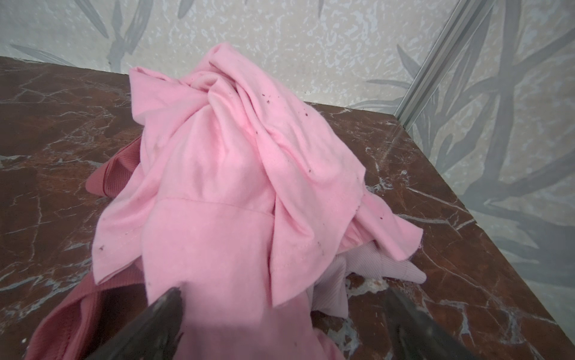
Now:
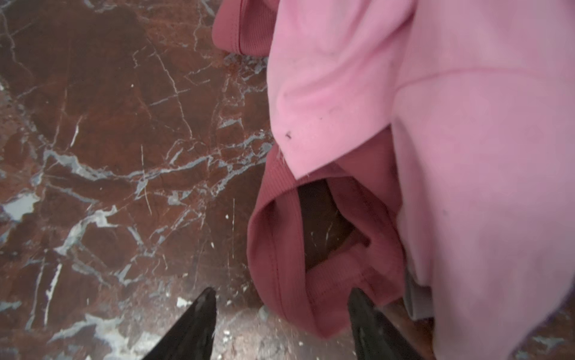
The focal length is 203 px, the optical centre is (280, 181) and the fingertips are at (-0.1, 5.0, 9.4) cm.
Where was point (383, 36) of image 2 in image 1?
[155, 185]
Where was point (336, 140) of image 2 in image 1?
[134, 249]
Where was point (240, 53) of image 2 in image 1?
[108, 196]
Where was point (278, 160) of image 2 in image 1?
[92, 271]
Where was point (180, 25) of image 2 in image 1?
[71, 179]
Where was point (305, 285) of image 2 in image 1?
out of view
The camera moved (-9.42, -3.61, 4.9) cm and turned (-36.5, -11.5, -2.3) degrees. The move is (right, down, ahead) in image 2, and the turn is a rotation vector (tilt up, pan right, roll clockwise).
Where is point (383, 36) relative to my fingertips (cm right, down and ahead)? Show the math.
Same point in image 1: (155, 185)
Lens distortion: small
Without the rotation = (155, 185) rotated by (36.5, 11.5, 2.3) degrees = (189, 39)
Parallax in x = 189 − 383 = -194 px
Pixels from centre = 189 − 280 = -91 px
Depth = (focal length × move right − pixels from centre × move ahead) ÷ parallax = (203 × (-9.42) − (-91) × 4.9) ÷ (-194) = (-1912.26 − (-445.9)) ÷ (-194) = -1466.36 ÷ (-194) = 7.6 cm
Right of the camera ≈ 3.8 cm
Down from the camera ≈ -5.0 cm
From the fingertips = (right, down, depth) − fingertips = (3.8, -5.0, 7.6) − (-0.1, 5.0, 9.4) = (3.9, -10.0, -1.8) cm
If I closed now, would that point be between the fingertips? no
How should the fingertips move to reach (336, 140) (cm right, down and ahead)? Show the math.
Same point in image 1: (134, 249)
Lens distortion: small
Without the rotation = (134, 249) rotated by (36.5, 11.5, 2.3) degrees = (189, 110)
Parallax in x = 189 − 336 = -147 px
Pixels from centre = 189 − 280 = -91 px
Depth = (focal length × move right − pixels from centre × move ahead) ÷ parallax = (203 × (-9.42) − (-91) × 4.9) ÷ (-147) = (-1912.26 − (-445.9)) ÷ (-147) = -1466.36 ÷ (-147) = 10.0 cm
Right of the camera = (x − centre x) × depth ÷ focal length = (336 − 280) × 10.0 ÷ 203 = 2.8 cm
Down from the camera = (y − centre y) × depth ÷ focal length = (140 − 181) × 10.0 ÷ 203 = -2.0 cm
From the fingertips = (right, down, depth) − fingertips = (2.8, -2.0, 10.0) − (-0.1, 5.0, 9.4) = (2.9, -7.0, 0.6) cm
If I closed now, would that point be between the fingertips? no
